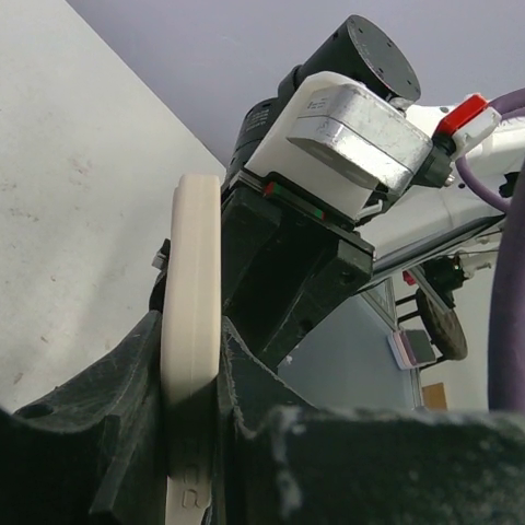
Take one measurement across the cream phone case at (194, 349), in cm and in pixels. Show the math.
True size ≈ 1.2 cm
Edge pixels: (161, 348), (219, 351)
Size in pixels = √((219 - 161)² + (351 - 348)²) = 58 px
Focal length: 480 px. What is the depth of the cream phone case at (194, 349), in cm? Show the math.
Distance = focal length · true size / size in pixels = 480 · 1.2 / 58 = 9.9 cm
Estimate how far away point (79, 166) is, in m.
0.536
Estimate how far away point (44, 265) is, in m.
0.442
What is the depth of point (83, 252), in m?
0.485
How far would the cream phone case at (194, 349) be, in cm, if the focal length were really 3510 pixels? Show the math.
Distance = focal length · true size / size in pixels = 3510 · 1.2 / 58 = 72.6 cm
